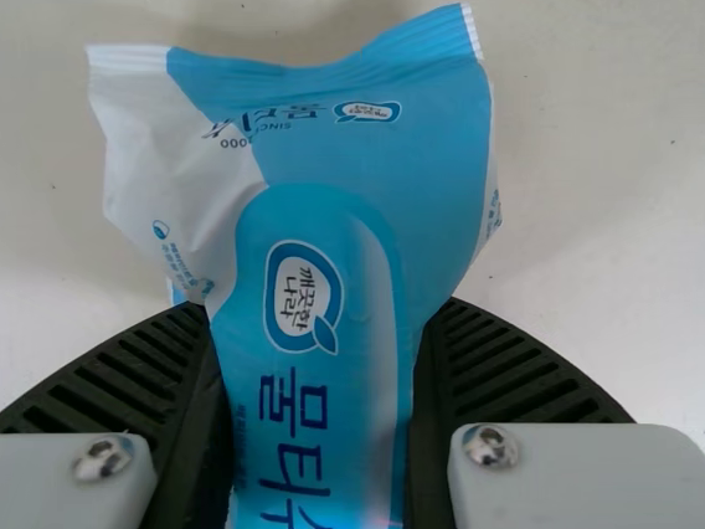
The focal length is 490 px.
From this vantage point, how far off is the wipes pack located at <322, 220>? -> In this image, the depth of the wipes pack located at <322, 220> is roughly 8.3 cm.
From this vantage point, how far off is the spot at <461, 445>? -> In this image, the depth of the spot at <461, 445> is roughly 6.7 cm.
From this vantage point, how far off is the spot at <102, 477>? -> In this image, the depth of the spot at <102, 477> is roughly 6.3 cm.
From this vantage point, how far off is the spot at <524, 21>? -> In this image, the depth of the spot at <524, 21> is roughly 12.2 cm.
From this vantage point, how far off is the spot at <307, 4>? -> In this image, the depth of the spot at <307, 4> is roughly 12.1 cm.
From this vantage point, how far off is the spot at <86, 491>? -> In this image, the depth of the spot at <86, 491> is roughly 6.1 cm.
